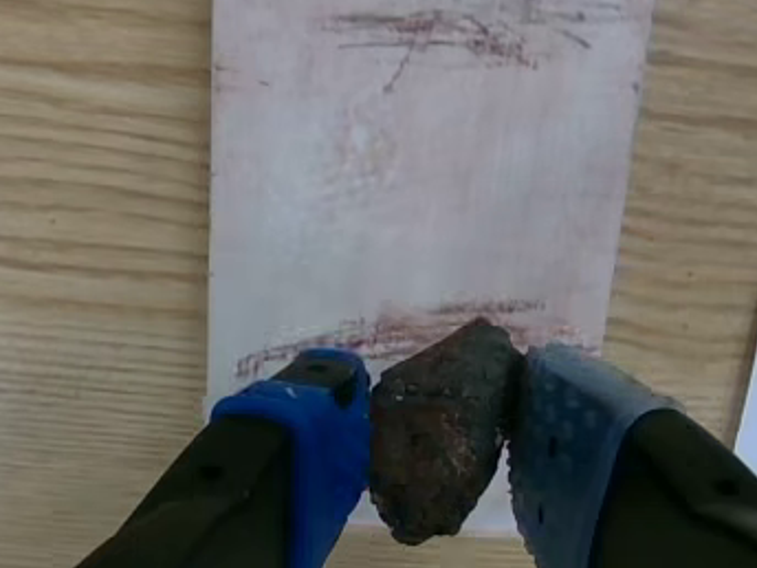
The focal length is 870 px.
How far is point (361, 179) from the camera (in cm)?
12.8
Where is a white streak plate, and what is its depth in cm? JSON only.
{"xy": [434, 164], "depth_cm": 12.7}
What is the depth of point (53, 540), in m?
0.16
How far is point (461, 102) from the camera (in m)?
0.12
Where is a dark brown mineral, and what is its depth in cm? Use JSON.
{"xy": [443, 434], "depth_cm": 13.5}
